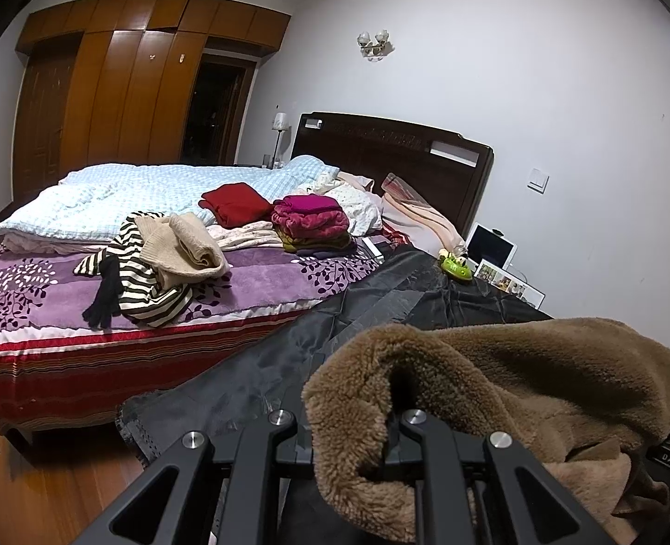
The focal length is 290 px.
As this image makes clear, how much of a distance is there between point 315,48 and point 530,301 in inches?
109.00

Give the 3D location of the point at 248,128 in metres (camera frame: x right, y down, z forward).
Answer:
(-1.150, -1.908, 3.295)

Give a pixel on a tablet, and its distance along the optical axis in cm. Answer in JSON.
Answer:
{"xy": [493, 248], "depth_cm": 103.9}

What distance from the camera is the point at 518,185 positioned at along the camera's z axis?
3.503ft

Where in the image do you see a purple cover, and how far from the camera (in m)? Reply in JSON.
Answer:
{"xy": [266, 278], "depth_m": 0.862}

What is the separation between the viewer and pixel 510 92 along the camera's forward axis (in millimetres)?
994

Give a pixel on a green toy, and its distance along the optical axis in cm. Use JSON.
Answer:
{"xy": [455, 264], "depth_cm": 57.4}

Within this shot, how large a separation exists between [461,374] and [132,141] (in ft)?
10.849

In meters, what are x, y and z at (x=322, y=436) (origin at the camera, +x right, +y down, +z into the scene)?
(-0.004, 0.045, 0.069)

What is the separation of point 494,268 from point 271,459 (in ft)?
3.599

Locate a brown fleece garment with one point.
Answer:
[510,390]

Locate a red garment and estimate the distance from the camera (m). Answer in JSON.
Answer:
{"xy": [236, 201], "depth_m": 1.075}

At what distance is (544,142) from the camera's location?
928mm

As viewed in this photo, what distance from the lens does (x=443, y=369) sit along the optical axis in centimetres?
8.9

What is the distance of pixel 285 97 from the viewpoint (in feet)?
8.374

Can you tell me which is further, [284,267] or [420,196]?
[420,196]

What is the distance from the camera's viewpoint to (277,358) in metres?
0.261

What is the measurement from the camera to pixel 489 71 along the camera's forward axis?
41.27 inches

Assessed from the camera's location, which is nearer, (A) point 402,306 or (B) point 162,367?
(A) point 402,306

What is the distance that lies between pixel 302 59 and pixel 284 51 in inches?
22.76

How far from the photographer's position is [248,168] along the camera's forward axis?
1857mm

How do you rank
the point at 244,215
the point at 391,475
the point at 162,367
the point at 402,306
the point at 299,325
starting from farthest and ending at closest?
the point at 244,215 > the point at 162,367 > the point at 402,306 > the point at 299,325 > the point at 391,475
